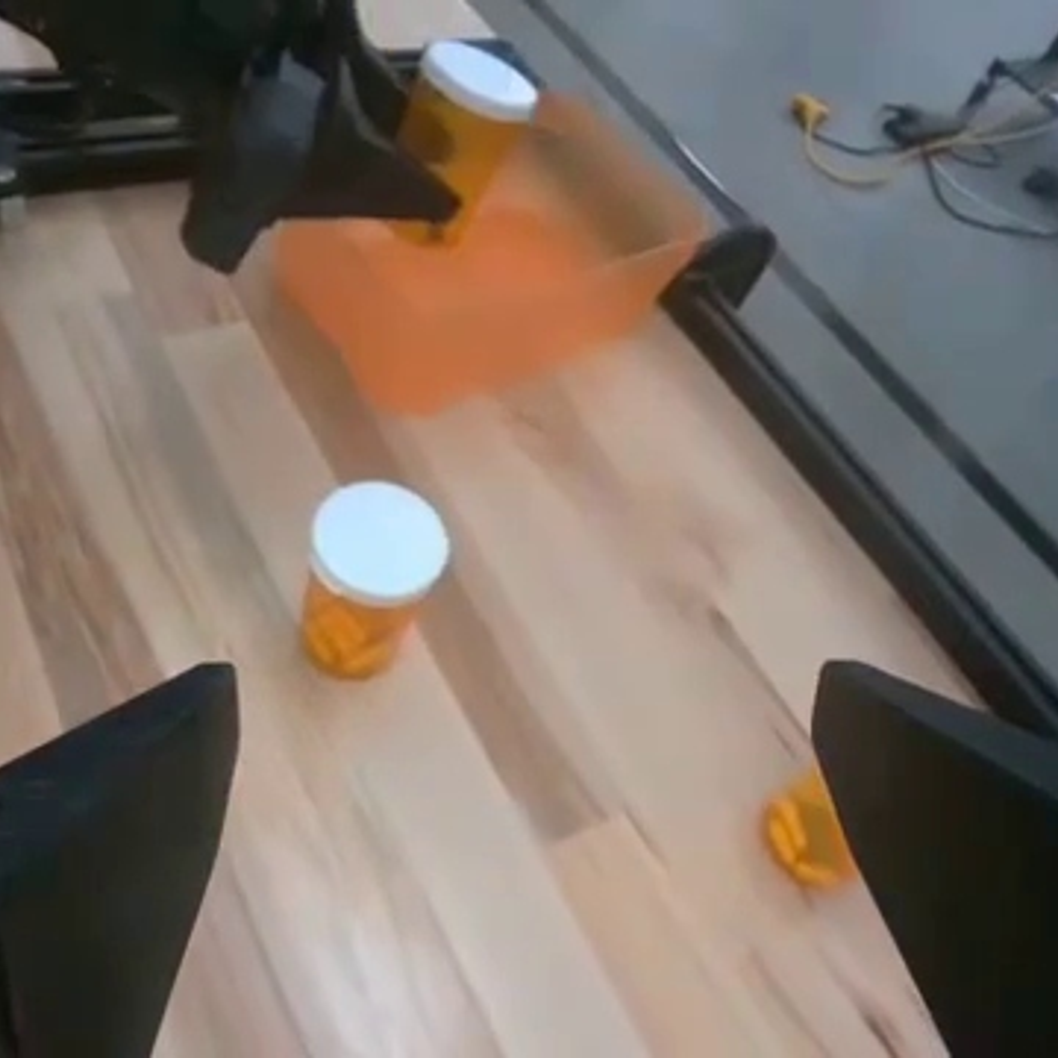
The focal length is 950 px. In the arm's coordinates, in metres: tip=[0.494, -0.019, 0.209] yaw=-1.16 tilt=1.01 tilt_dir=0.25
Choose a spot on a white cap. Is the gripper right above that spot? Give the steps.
White cap: pixel (380, 533)
Where the gripper would land: (295, 1017)
Offset right in the picture ≈ 0.008 m
Offset up in the picture ≈ 0.135 m
Picture right, in the arm's axes = (cos(yaw), sin(yaw)) = (cos(-1.16), sin(-1.16)) = (0.399, -0.917)
Picture up, in the arm's axes = (-sin(yaw), cos(yaw)) = (0.917, 0.399)
Move = offset right × picture right + offset up × picture up = 0.008 × (0.399, -0.917) + 0.135 × (0.917, 0.399) = (0.127, 0.047) m
New position = tip + move = (0.494, -0.019) + (0.127, 0.047) = (0.621, 0.028) m
Length of the move = √(0.127² + 0.047²) = 0.135 m
Lined up (within 0.02 m)? 0.135 ≥ 0.02, so no
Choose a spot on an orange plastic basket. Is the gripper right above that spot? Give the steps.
Orange plastic basket: pixel (471, 312)
Where the gripper would land: (295, 1017)
Offset right in the picture ≈ 0.042 m
Offset up in the picture ≈ 0.258 m
Picture right, in the arm's axes = (cos(yaw), sin(yaw)) = (cos(-1.16), sin(-1.16)) = (0.399, -0.917)
Picture up, in the arm's axes = (-sin(yaw), cos(yaw)) = (0.917, 0.399)
Move = offset right × picture right + offset up × picture up = 0.042 × (0.399, -0.917) + 0.258 × (0.917, 0.399) = (0.253, 0.064) m
New position = tip + move = (0.494, -0.019) + (0.253, 0.064) = (0.747, 0.045) m
Length of the move = √(0.253² + 0.064²) = 0.261 m
Lined up (within 0.02 m)? 0.261 ≥ 0.02, so no
